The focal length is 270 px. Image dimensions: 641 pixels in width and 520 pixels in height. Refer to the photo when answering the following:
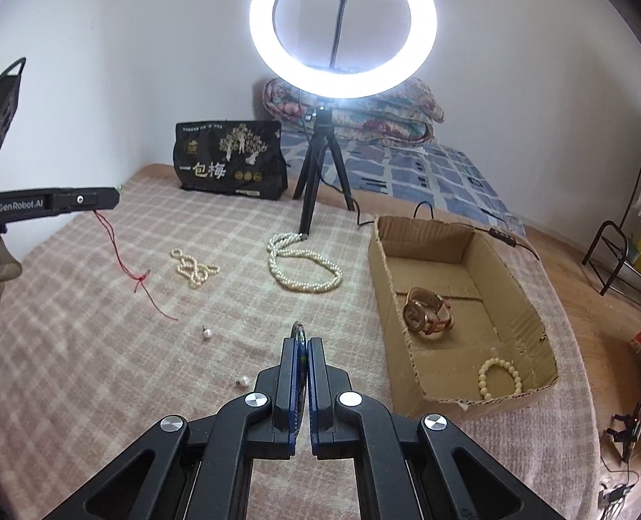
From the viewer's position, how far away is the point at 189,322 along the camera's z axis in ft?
0.853

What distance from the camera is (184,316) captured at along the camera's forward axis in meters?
0.265

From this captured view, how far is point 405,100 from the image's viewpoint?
87.7 cm

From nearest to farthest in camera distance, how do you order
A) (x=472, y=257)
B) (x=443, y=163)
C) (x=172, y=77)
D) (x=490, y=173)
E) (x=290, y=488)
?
(x=290, y=488), (x=472, y=257), (x=172, y=77), (x=443, y=163), (x=490, y=173)

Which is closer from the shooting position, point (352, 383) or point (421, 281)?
point (352, 383)

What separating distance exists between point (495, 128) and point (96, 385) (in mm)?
1834

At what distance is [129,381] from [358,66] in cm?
45.6

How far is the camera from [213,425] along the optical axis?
6.5 cm

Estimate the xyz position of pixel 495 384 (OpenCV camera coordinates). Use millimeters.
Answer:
(183, 124, 219)

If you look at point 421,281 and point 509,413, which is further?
point 421,281

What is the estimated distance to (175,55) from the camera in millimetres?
526

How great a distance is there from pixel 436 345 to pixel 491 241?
327mm

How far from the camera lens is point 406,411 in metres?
0.178

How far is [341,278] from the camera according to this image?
13.16 inches

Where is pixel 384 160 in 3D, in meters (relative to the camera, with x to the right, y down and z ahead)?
(0.220, -0.341, 0.874)

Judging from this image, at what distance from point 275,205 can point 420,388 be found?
398 mm

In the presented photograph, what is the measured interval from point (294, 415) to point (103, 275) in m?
0.368

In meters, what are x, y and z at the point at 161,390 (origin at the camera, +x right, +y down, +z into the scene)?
(-0.140, 0.116, 0.193)

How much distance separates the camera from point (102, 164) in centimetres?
45.0

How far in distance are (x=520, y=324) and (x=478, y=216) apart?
0.426 meters

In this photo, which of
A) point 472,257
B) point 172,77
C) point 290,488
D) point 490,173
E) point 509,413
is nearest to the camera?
point 290,488

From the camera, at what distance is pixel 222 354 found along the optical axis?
23.6cm
